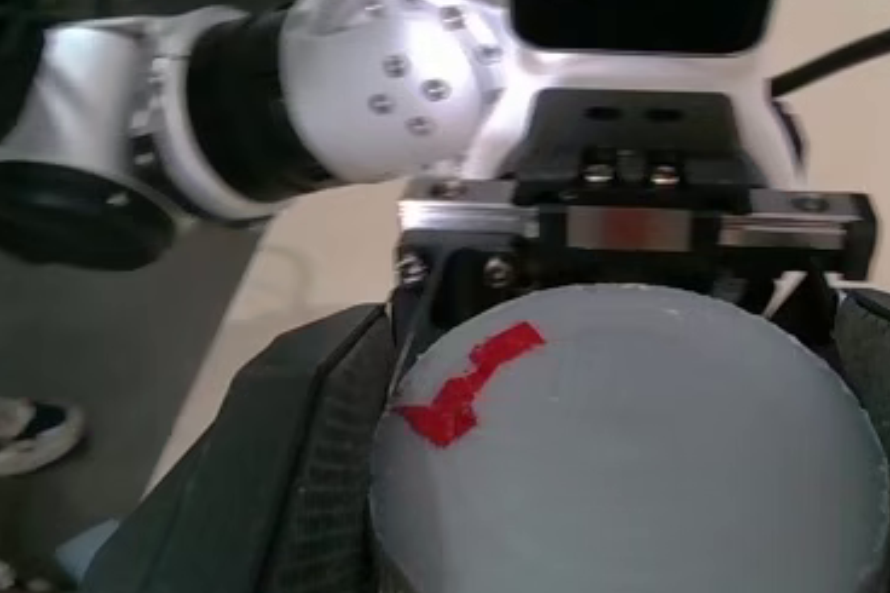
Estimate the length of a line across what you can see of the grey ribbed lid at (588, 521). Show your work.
True size: about 4.2 cm
Edges: (376, 521), (888, 521)
Size in pixels = 888 - 376 = 512 px
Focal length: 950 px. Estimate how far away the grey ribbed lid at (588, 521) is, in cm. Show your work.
Depth = focal length * true size / size in pixels = 950 * 4.2 / 512 = 7.8 cm
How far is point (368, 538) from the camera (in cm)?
8.1
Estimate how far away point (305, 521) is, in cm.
6.7
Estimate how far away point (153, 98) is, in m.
0.273
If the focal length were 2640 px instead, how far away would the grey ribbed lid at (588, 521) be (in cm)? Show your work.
Depth = focal length * true size / size in pixels = 2640 * 4.2 / 512 = 21.7 cm
